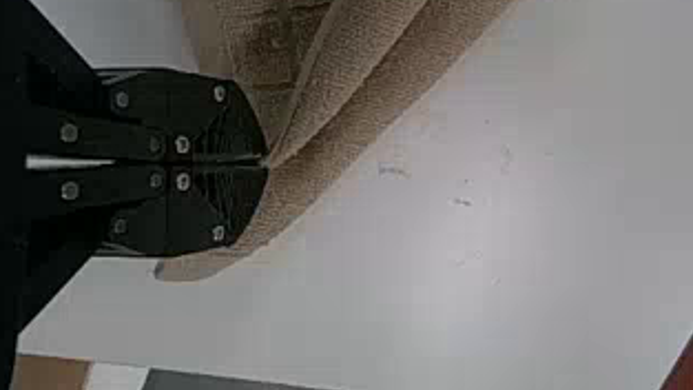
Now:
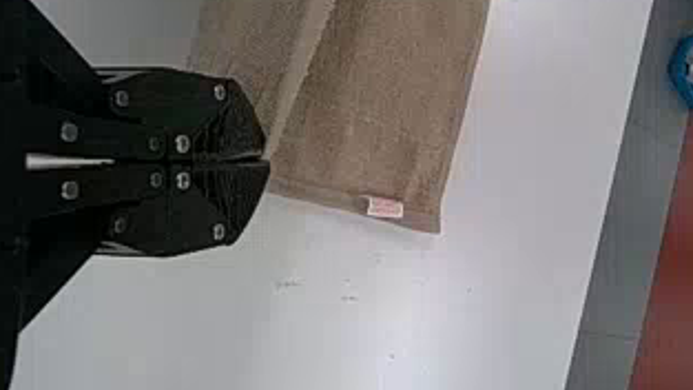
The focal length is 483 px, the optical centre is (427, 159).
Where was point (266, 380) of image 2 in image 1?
[351, 278]
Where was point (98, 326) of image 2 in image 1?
hidden
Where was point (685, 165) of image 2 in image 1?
out of view
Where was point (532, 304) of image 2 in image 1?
[673, 253]
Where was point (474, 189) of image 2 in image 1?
[646, 96]
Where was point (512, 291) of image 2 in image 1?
[655, 233]
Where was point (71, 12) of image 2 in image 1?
out of view
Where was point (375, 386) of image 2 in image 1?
[472, 309]
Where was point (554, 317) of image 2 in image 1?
out of view
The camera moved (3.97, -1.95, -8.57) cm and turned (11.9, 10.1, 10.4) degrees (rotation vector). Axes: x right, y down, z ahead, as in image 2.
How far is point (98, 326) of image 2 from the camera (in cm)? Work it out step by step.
Same point in image 1: hidden, so can't triangulate
Estimated depth ≈ 26.9 cm
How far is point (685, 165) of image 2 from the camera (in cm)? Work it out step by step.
Same point in image 1: out of view, so can't triangulate
Estimated depth ≈ 210.8 cm
